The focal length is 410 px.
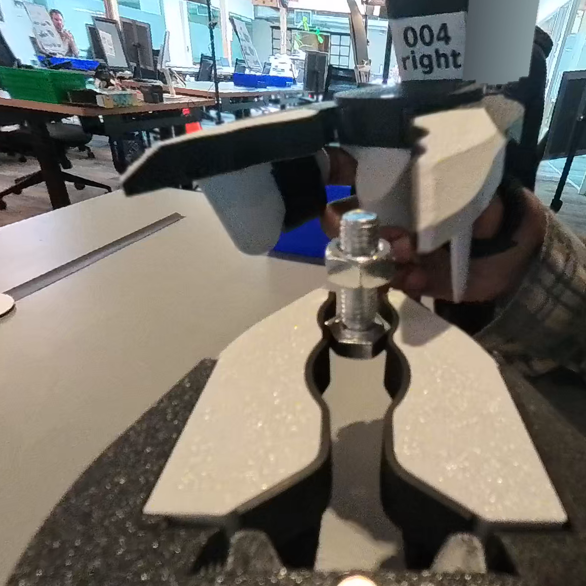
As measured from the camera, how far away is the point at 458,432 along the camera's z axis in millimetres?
71

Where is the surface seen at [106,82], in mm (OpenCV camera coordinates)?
(-1143, -1332, 2983)

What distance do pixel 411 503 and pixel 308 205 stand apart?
0.166 m

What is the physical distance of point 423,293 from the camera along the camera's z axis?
0.689ft

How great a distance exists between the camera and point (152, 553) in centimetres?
5.9

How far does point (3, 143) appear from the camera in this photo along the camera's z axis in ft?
9.311

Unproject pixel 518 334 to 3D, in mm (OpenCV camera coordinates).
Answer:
(150, 27, 246)

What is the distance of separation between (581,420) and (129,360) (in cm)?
36.8

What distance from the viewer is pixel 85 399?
32.0 centimetres

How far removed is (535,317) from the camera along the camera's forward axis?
233mm

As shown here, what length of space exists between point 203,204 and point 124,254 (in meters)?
0.238

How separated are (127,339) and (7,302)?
0.136 meters

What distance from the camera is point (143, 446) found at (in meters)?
0.077

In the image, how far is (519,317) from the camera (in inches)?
9.20

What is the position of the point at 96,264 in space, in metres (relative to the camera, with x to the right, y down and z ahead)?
(-0.222, -0.031, 0.533)

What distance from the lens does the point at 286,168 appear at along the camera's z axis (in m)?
0.198
